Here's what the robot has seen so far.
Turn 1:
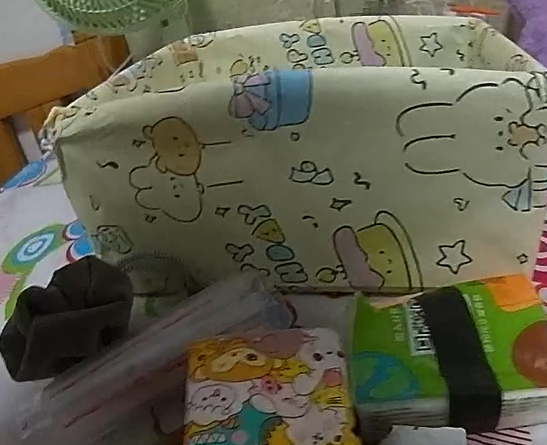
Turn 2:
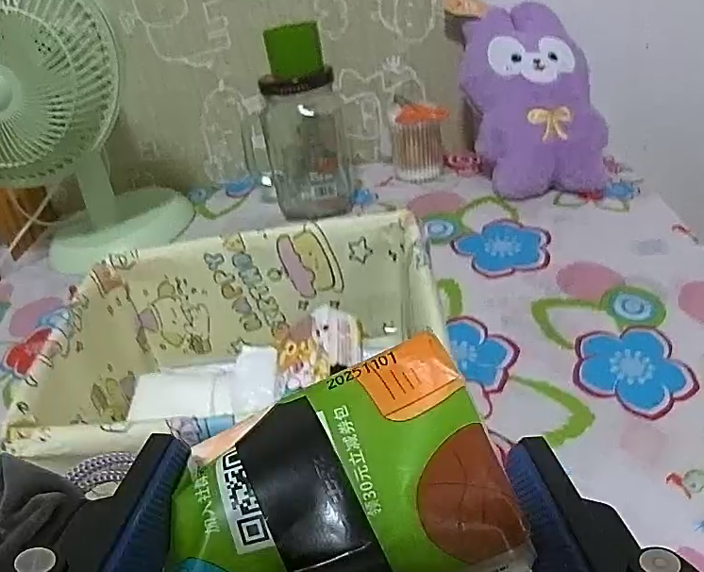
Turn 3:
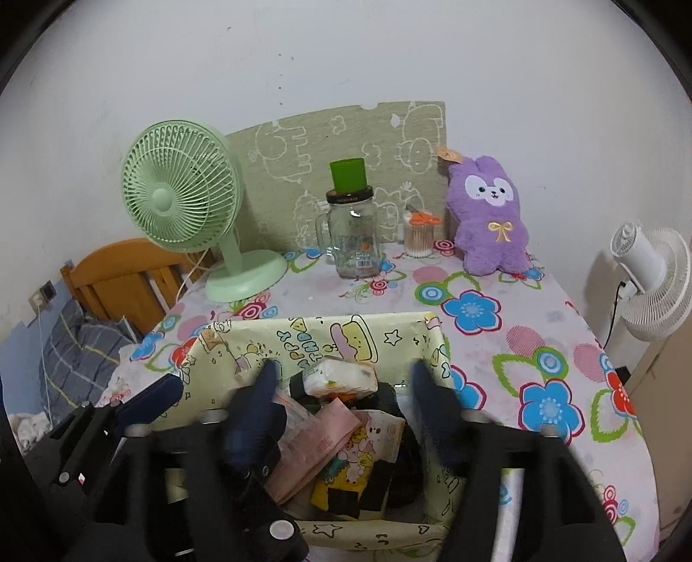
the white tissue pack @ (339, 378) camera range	17.1 cm
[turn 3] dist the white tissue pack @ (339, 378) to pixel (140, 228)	40.9 cm
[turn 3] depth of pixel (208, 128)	25.9 cm
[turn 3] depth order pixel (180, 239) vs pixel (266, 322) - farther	Pixel (180, 239)
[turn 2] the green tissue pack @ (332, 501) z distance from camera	10.2 cm
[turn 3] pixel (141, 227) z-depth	33.4 cm
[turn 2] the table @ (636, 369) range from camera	32.5 cm
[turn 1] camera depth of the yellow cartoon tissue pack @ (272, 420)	11.4 cm
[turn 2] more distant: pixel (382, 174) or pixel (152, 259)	Pixel (382, 174)
